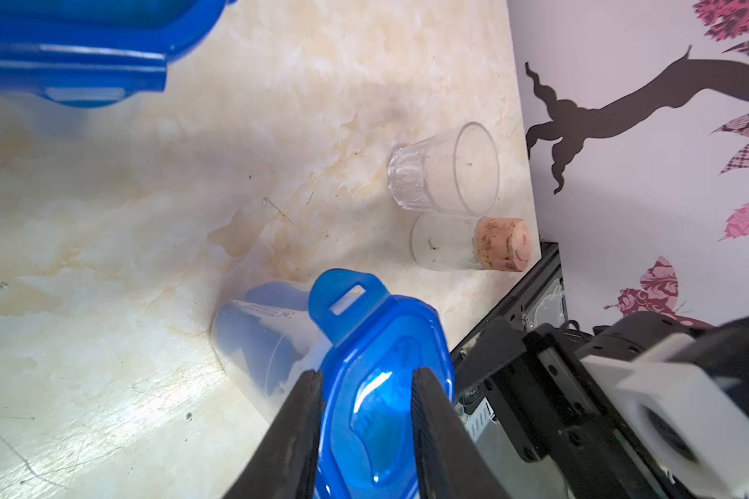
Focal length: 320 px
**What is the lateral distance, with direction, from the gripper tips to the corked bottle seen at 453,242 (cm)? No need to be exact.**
right: 9 centimeters

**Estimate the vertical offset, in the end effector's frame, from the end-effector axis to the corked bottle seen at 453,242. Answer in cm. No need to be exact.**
down: 9 centimeters

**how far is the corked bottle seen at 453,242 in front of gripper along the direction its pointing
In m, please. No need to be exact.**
about 0.22 meters

